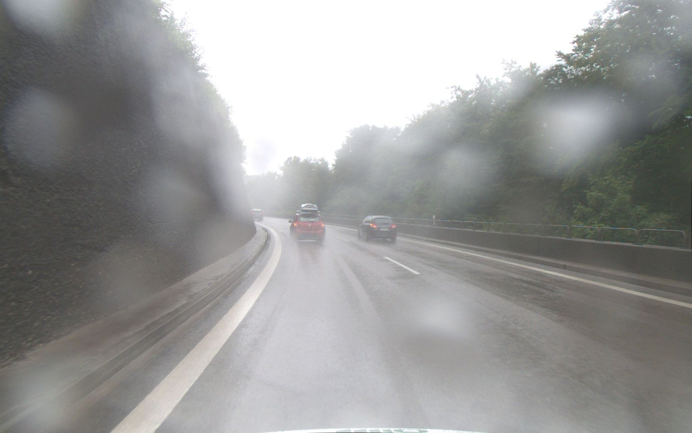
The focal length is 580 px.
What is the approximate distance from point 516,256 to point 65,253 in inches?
688

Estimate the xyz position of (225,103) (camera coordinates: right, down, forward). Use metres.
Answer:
(-5.62, -4.64, 25.88)

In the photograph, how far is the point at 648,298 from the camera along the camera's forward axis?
439 inches

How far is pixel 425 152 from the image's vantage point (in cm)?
7602

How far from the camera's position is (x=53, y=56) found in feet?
26.2

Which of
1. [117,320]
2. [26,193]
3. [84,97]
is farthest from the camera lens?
[84,97]

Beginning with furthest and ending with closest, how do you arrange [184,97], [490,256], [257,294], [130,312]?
[490,256], [184,97], [257,294], [130,312]

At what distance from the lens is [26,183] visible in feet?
20.7

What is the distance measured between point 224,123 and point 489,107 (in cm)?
3402

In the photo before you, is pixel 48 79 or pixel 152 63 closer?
pixel 48 79

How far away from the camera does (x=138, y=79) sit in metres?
12.2

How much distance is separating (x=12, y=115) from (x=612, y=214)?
24.0 meters

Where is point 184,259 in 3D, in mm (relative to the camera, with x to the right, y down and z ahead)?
(-3470, 914, 12105)

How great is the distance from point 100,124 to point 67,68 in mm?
1081

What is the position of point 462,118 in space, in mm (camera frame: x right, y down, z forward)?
(11713, -9486, 61416)

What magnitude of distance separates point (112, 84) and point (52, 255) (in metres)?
4.41

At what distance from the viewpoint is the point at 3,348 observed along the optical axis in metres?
5.18

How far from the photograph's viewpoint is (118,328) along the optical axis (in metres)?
7.01

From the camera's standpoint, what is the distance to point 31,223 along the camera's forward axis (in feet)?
20.3

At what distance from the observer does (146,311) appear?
27.0 ft

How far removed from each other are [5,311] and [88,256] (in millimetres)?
1984

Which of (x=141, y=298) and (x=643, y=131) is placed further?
(x=643, y=131)

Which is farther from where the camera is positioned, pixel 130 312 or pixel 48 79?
pixel 130 312
